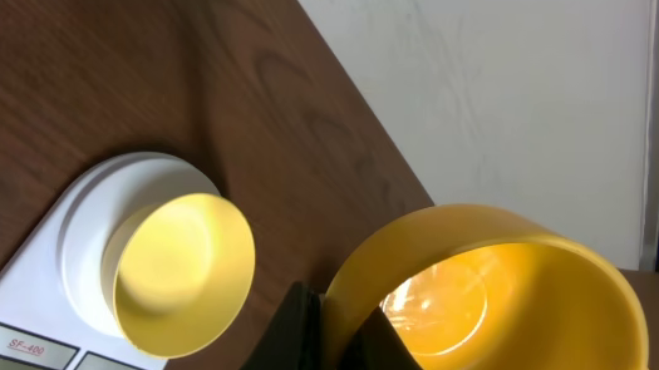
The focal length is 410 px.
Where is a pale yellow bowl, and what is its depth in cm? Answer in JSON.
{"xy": [177, 266], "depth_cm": 33.5}
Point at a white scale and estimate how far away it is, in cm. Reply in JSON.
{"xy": [35, 336], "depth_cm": 27.2}
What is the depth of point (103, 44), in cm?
32.3
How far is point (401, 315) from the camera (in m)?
0.102
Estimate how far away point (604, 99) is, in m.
0.500
